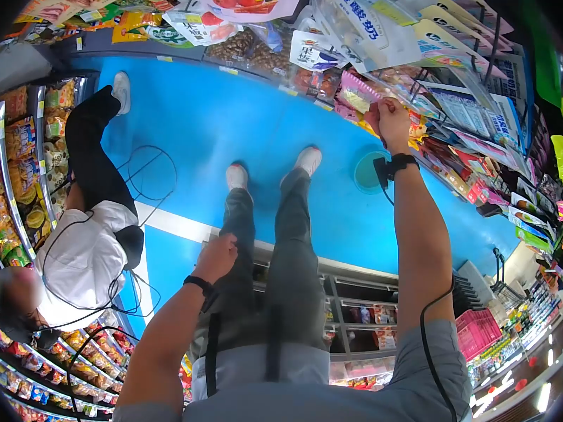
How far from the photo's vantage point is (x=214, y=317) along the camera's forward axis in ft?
1.710

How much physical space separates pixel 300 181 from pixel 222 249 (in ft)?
1.932

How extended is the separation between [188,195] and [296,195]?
0.671 m

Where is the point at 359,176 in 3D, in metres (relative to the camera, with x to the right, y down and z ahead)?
(0.433, -0.192, 1.136)

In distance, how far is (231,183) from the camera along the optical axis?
112.4cm

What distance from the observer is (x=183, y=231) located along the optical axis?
1326 millimetres

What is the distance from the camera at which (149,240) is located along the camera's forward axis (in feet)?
4.560

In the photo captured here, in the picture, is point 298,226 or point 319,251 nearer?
point 298,226

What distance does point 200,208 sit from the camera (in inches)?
48.89

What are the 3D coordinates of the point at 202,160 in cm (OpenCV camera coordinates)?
(-44.6, -28.4, 114.8)

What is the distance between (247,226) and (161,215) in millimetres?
903

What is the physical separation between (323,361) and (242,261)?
49.2cm

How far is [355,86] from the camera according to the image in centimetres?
47.6

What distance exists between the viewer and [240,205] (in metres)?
1.057

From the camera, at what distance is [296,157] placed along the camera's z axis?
109.4 cm

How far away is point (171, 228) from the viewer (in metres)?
1.373

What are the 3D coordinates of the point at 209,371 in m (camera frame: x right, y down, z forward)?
(-0.174, 0.384, 0.392)

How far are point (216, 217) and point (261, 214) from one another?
0.271 meters

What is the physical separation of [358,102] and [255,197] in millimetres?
794
